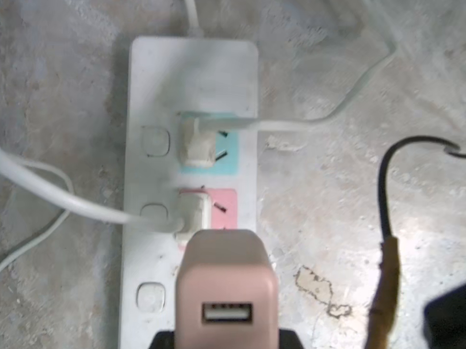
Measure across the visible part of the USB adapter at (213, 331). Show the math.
True size ~ 2.4 cm
Endpoints: (175, 331), (278, 331)
Size in the image = 278 - 175 = 103 px
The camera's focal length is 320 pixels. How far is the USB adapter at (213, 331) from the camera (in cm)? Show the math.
Distance from the camera = focal length * true size / size in the image = 320 * 2.4 / 103 = 7.5 cm
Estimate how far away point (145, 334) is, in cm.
18.1
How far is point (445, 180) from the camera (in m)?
0.22
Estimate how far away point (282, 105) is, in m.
0.22
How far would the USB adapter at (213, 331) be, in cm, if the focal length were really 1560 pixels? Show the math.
Distance from the camera = focal length * true size / size in the image = 1560 * 2.4 / 103 = 36.3 cm
